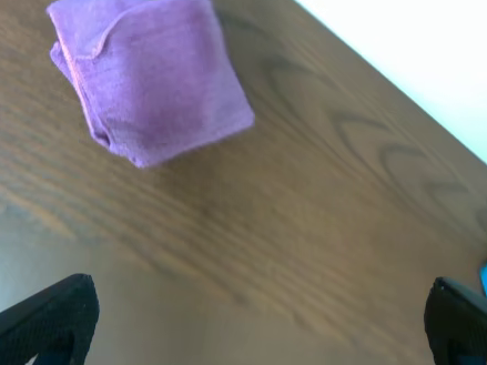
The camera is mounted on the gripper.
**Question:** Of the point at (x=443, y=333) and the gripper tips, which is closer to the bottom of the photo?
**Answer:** The point at (x=443, y=333) is closer to the bottom edge than the gripper tips.

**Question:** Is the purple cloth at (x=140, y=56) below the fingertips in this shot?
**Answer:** No.

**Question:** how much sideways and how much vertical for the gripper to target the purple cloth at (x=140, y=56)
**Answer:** Approximately 100 mm left and 22 mm up.

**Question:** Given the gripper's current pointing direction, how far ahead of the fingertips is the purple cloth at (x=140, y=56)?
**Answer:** The purple cloth at (x=140, y=56): 243 mm.

